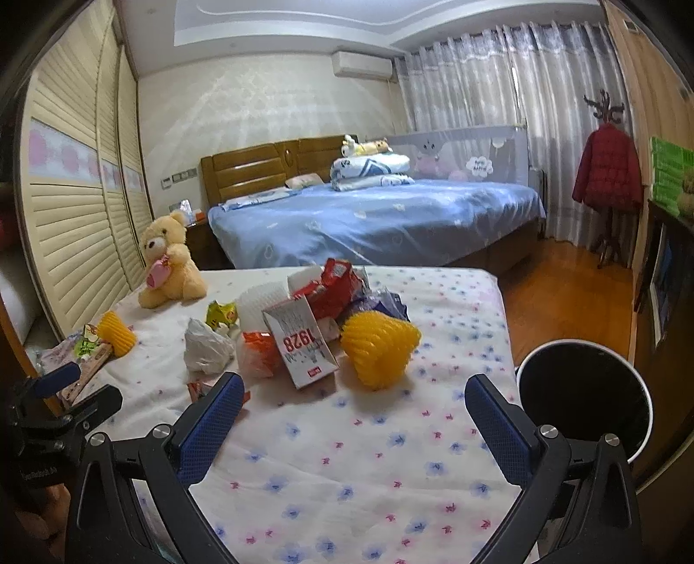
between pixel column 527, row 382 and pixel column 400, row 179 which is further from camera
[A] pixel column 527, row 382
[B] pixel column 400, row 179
[B]
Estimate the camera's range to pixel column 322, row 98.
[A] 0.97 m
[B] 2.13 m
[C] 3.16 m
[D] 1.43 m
[B]
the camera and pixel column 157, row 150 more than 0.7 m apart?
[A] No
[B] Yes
[B]
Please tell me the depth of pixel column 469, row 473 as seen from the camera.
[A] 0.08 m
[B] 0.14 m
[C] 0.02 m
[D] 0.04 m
[B]
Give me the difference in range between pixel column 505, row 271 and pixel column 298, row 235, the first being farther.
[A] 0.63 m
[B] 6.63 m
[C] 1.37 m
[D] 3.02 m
[A]
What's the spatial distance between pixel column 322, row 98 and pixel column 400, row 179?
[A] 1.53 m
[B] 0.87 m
[A]
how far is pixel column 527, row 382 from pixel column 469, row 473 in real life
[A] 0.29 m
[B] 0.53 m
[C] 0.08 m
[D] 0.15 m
[D]
